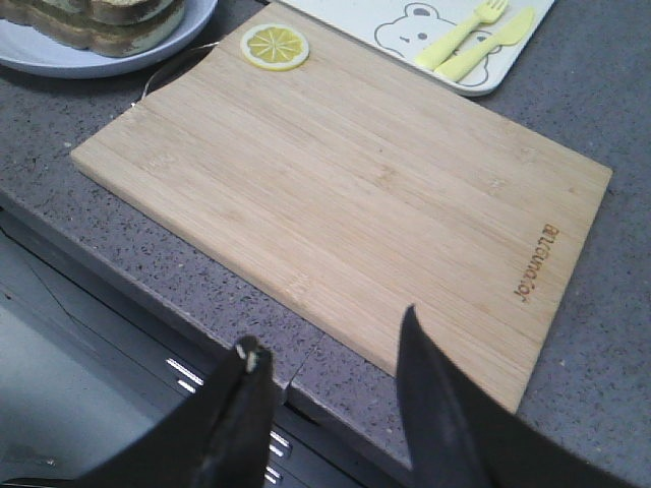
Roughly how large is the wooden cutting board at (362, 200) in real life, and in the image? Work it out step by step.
Physical size ≈ 32.6 cm
Endpoints: (153, 94), (559, 301)
Size in the image = √((559 − 153)² + (301 − 94)²) = 456 px
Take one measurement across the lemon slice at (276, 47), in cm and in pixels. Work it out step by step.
Physical size ≈ 5.7 cm
Endpoints: (241, 47), (308, 47)
Size in the image = 308 − 241 = 67 px
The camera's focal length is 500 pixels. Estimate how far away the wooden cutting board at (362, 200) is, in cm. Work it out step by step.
Distance = focal length × physical size / size in the image = 500 × 32.6 / 456 = 35.7 cm
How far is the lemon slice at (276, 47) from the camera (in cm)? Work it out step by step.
Distance = focal length × physical size / size in the image = 500 × 5.7 / 67 = 42.5 cm
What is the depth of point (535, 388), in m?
0.310
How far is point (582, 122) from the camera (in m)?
0.451
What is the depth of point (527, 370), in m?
0.298
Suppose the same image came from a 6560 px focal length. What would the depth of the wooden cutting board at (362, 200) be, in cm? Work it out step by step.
Distance = focal length × physical size / size in the image = 6560 × 32.6 / 456 = 469.0 cm
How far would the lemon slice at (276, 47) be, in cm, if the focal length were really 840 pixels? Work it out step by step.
Distance = focal length × physical size / size in the image = 840 × 5.7 / 67 = 71.5 cm
